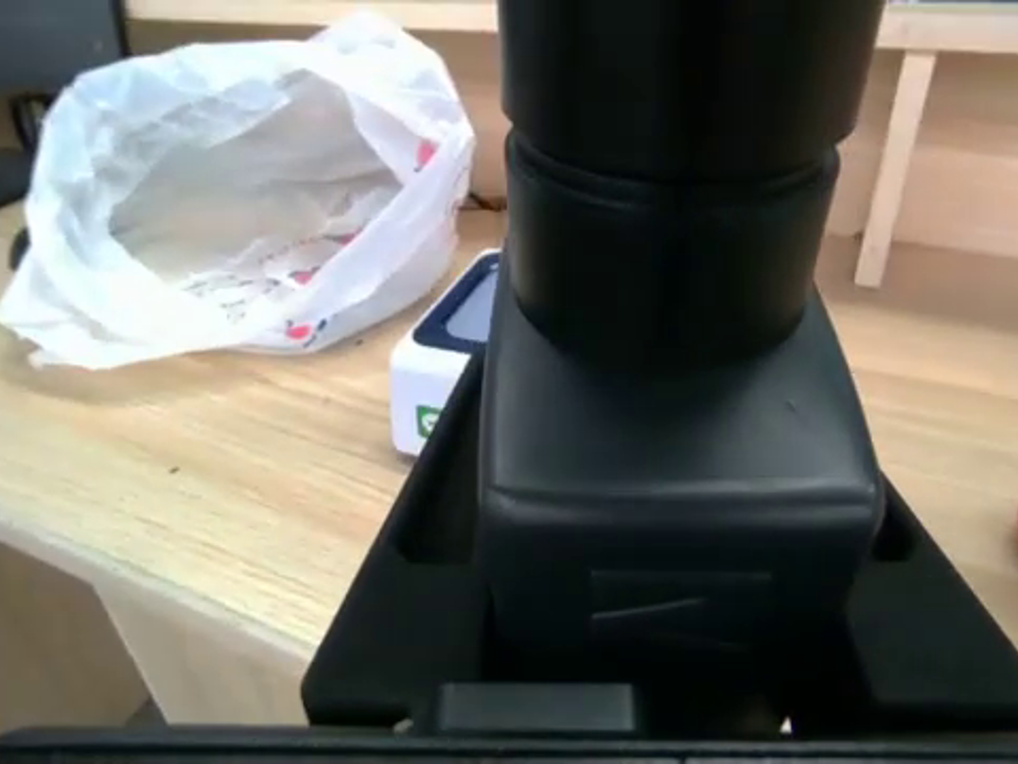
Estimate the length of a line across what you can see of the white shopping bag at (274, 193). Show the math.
Real size ~ 29.3 cm
Edge pixels: (33, 240), (469, 156)
Apparent size = sqrt((469 - 33)**2 + (240 - 156)**2) = 444 px
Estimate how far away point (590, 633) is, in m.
0.070
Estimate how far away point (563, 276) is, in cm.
7.0
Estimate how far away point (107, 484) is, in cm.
34.4
